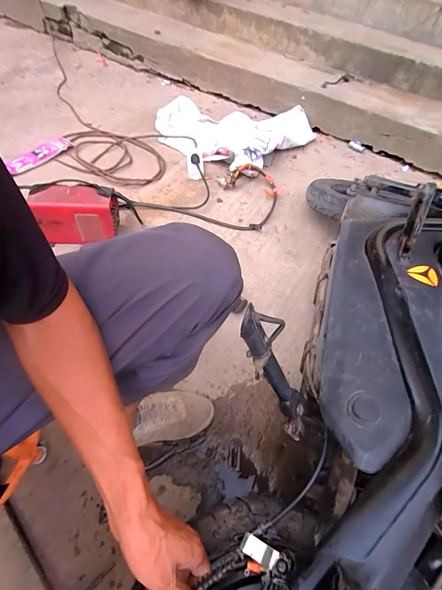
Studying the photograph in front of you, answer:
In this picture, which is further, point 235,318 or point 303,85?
point 303,85

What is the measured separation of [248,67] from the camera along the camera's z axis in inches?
59.27

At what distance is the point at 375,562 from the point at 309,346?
13.05 inches

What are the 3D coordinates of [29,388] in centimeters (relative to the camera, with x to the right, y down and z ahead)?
(-24.1, 11.8, 39.8)

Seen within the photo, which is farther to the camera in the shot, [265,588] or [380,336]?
[380,336]

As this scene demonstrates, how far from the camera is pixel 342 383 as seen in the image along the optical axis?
0.469 metres

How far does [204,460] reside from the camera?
654 mm

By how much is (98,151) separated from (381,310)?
4.074 ft

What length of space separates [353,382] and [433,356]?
133 mm

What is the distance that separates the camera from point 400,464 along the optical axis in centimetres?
38.9

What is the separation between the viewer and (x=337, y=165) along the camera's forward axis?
136.5 centimetres

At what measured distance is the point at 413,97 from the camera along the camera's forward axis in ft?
4.724

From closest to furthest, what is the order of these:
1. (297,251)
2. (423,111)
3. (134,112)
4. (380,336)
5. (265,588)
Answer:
(265,588) < (380,336) < (297,251) < (423,111) < (134,112)

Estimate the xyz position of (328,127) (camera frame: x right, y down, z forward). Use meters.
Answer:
(0.510, -0.794, 1.493)

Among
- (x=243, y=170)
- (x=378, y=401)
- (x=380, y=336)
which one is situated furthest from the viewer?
(x=243, y=170)

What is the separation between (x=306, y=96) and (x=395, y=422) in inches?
59.58

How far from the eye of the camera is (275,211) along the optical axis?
1.159m

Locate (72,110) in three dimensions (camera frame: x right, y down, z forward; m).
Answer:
(-0.684, -0.852, 1.455)

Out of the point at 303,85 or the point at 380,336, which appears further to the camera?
the point at 303,85

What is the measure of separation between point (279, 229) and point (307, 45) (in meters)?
1.123

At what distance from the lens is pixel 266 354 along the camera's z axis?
41.1 cm

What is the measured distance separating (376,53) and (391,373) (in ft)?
5.350

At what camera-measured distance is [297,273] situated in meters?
0.988
